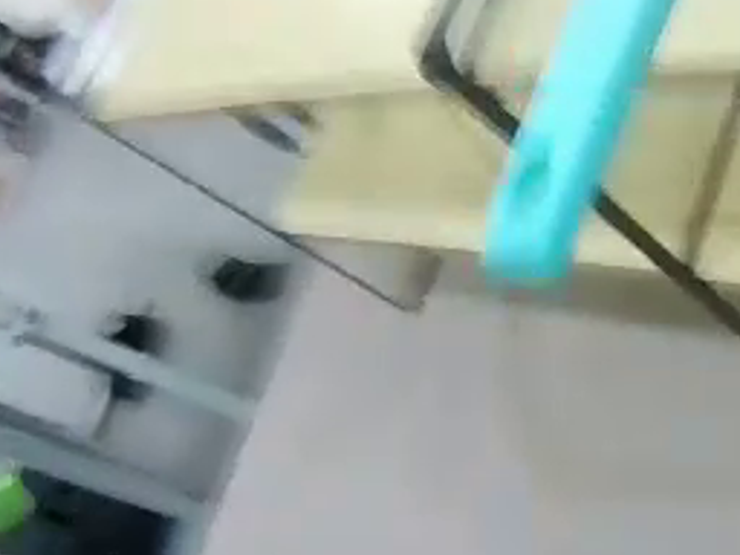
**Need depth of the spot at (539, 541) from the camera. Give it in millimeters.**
723

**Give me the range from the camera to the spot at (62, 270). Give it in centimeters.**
378.5

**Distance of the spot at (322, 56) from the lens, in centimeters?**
51.1

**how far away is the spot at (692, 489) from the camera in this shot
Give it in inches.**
25.4

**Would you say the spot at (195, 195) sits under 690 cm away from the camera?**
Yes

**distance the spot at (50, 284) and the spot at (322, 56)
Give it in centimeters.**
348.9

